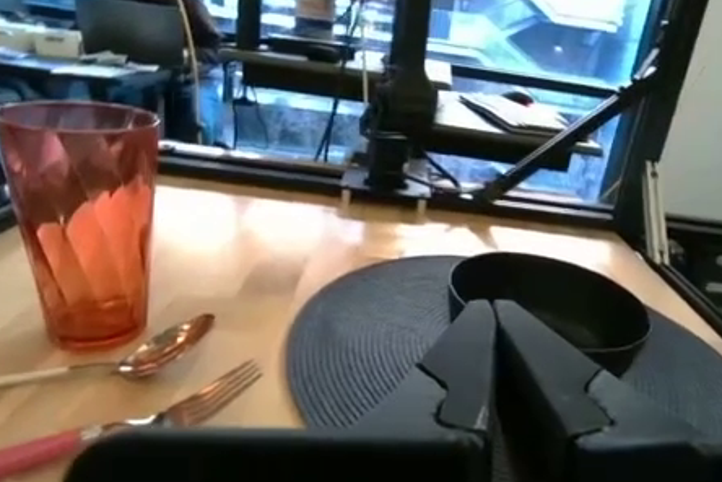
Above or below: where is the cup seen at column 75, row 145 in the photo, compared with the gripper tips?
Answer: In the photo, the cup seen at column 75, row 145 is above the gripper tips.
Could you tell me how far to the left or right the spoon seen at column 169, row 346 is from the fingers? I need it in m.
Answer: 0.189 m to the left or so.
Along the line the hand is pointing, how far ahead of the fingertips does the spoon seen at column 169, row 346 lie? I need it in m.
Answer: 0.213 m in the pointing direction.
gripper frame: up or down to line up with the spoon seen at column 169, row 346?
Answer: It's down in the gripper's frame.
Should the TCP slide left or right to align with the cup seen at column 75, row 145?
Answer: For the cup seen at column 75, row 145, it's left.
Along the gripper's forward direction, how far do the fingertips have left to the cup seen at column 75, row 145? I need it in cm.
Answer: 21.5 cm ahead.
